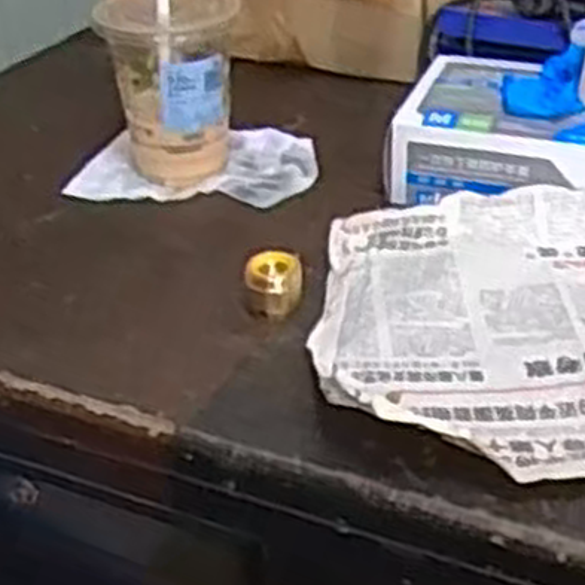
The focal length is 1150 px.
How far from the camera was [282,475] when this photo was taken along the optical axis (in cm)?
55.5

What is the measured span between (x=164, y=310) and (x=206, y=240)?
0.257 feet

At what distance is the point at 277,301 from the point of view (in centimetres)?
64.6

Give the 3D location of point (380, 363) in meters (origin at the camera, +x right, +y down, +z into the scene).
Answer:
(0.047, 0.038, 0.609)

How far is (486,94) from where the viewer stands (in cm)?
74.1

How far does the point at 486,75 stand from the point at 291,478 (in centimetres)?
34.6

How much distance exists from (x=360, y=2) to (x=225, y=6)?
0.172 metres

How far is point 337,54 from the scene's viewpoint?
96.1 centimetres

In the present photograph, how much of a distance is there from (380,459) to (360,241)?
193mm

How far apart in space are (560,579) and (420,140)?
0.324 meters

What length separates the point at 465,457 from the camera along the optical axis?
53.8 centimetres

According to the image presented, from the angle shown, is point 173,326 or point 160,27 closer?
point 173,326

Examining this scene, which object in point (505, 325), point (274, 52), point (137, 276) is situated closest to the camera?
point (505, 325)

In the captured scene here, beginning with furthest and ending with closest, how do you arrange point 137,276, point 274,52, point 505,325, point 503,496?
1. point 274,52
2. point 137,276
3. point 505,325
4. point 503,496

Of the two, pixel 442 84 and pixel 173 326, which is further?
pixel 442 84

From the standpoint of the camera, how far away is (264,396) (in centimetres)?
60.6

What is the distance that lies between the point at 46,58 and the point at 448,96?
1.238 feet

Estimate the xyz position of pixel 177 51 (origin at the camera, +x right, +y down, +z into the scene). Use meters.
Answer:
(-0.076, -0.161, 0.768)

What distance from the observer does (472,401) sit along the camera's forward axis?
583 mm

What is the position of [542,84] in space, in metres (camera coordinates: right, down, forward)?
(0.162, -0.135, 0.728)

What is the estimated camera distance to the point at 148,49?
76.6 cm

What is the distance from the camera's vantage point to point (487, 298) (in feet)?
2.152
